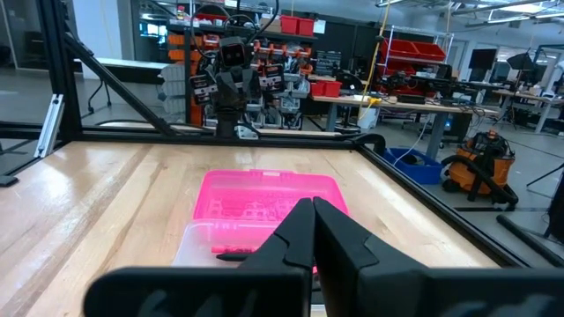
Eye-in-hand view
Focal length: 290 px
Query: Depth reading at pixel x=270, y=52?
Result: 2.04 meters
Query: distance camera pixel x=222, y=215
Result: 0.42 meters
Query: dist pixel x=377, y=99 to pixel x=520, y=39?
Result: 3.74 meters
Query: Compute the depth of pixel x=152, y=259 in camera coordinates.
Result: 0.33 meters
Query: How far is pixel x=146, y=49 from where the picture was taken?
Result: 4.06 meters
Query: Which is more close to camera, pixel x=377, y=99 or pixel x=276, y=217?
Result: pixel x=276, y=217
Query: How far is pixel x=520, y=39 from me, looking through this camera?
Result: 4.30 meters
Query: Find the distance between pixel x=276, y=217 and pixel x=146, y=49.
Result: 4.45 meters
